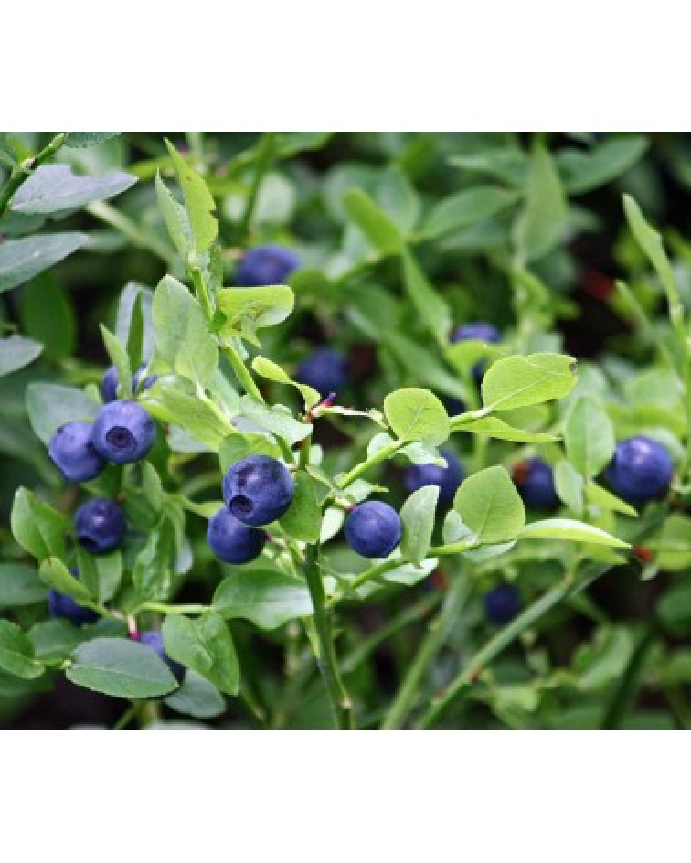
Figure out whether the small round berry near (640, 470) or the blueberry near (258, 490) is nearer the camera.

the blueberry

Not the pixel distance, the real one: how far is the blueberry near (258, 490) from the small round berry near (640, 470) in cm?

around 7.1 cm

